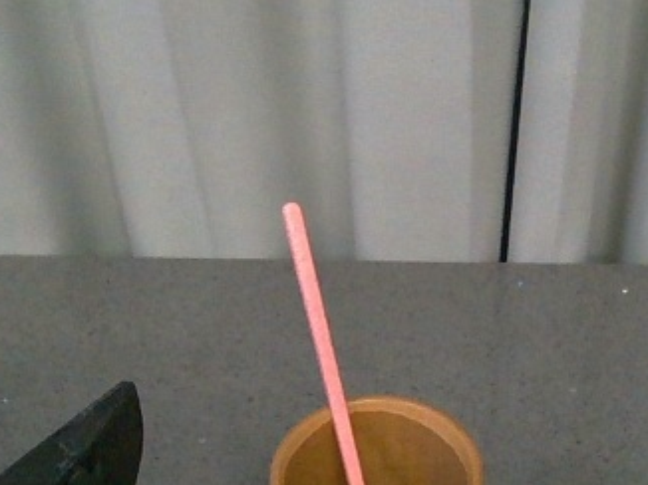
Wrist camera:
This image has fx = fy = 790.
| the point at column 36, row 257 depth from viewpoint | 0.705 m |
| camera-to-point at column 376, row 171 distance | 0.630 m |
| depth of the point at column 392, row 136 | 0.609 m |
